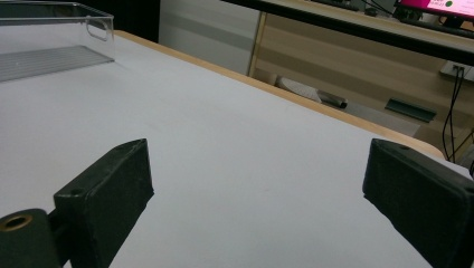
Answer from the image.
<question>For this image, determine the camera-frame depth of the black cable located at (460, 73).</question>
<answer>Roughly 1.047 meters.</answer>
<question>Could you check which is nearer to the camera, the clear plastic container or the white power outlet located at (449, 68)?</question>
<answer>The clear plastic container.</answer>
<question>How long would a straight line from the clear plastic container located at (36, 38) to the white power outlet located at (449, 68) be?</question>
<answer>Roughly 1.421 meters.</answer>
